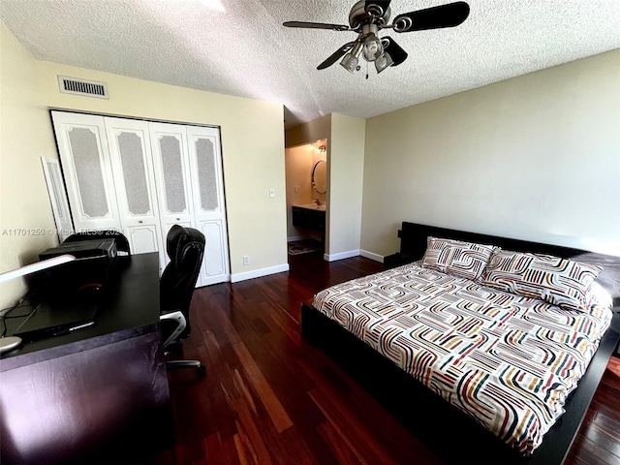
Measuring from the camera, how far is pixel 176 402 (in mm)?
1579

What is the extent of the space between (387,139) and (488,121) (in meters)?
1.38

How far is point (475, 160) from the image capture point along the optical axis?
9.46 feet

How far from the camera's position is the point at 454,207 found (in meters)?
3.14

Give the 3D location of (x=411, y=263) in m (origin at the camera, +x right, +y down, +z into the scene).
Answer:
(1.20, 0.37, 2.88)

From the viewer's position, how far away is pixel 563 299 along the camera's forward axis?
184 cm

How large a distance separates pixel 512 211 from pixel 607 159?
77 centimetres

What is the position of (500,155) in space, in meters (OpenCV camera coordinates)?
(2.10, -0.85, 2.67)

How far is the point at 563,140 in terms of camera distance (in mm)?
2258

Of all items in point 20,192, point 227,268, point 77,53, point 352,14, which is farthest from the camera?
point 227,268

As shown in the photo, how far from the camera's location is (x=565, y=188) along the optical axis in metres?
2.28

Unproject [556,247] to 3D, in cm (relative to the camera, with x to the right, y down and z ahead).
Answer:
(237, 14, 233)

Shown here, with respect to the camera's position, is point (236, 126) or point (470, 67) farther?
point (236, 126)

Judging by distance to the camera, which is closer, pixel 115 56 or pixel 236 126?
pixel 115 56

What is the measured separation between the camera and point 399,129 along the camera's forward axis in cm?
365

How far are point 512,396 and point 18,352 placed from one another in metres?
2.04

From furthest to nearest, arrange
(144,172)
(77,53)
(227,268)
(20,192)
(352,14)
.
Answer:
(227,268), (144,172), (77,53), (20,192), (352,14)

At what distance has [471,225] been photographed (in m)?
3.01

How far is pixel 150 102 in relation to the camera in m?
2.61

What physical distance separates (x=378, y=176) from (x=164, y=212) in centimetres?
321

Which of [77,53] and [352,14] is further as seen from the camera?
[77,53]

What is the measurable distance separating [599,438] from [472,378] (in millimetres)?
934

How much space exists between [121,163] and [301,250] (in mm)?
3235
